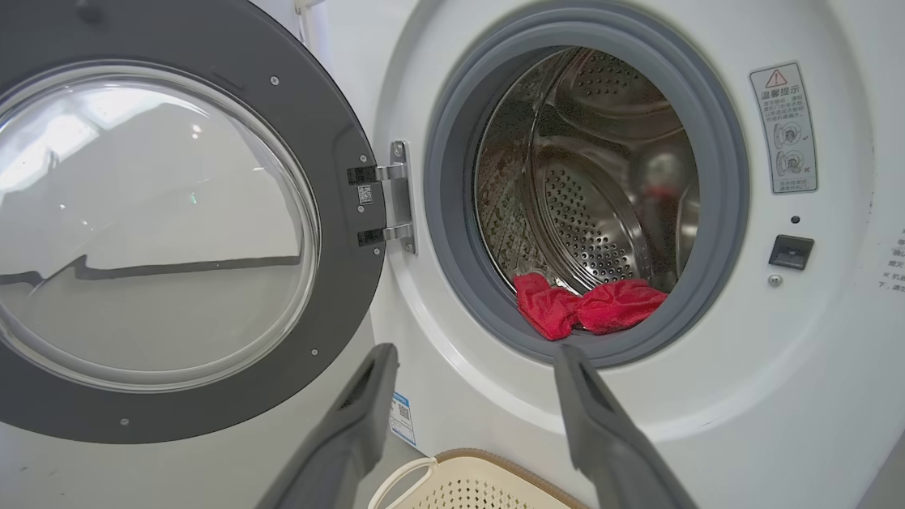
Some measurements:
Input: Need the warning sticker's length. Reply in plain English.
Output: Maybe 3 inches.
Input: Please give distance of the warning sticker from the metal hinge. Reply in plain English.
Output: That's roughly 15 inches.
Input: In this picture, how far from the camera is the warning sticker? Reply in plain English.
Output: The depth is 9 inches.
